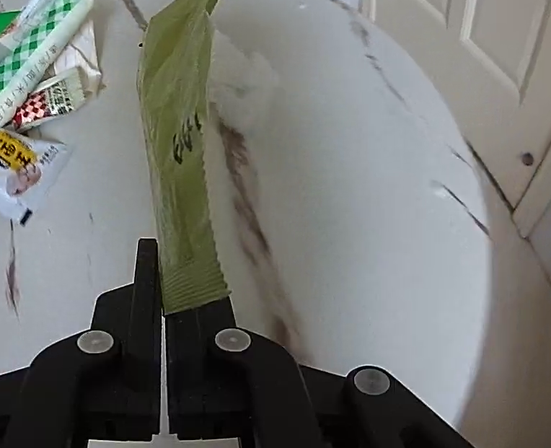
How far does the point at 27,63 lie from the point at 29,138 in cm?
5.0

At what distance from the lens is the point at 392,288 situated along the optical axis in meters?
0.184

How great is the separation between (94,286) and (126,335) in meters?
0.114

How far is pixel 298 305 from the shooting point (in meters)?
0.181

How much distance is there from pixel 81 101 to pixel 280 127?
122 millimetres

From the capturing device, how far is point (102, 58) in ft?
0.928

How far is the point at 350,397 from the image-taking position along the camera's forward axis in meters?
0.074

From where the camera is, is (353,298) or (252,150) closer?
(353,298)

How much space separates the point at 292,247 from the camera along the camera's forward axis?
0.196 m

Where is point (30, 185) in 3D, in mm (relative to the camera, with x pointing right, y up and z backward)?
(-129, 18, -210)

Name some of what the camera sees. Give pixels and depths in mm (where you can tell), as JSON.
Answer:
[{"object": "crumpled clear plastic bag", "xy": [248, 89]}, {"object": "red-checked packet", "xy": [50, 107], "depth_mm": 239}, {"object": "green-checked wrapper", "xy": [9, 81], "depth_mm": 222}, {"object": "white-yellow packet", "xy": [9, 164], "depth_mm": 208}, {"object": "green packet", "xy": [182, 123]}]

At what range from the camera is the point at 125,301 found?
0.301ft

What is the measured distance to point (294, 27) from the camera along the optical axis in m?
0.294

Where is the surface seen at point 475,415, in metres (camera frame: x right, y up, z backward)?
(0.426, -0.395, -0.782)

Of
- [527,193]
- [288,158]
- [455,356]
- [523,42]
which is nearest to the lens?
[455,356]

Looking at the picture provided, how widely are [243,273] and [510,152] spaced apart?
1.013m

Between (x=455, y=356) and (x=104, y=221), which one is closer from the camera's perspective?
(x=455, y=356)

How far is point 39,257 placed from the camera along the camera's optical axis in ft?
0.632
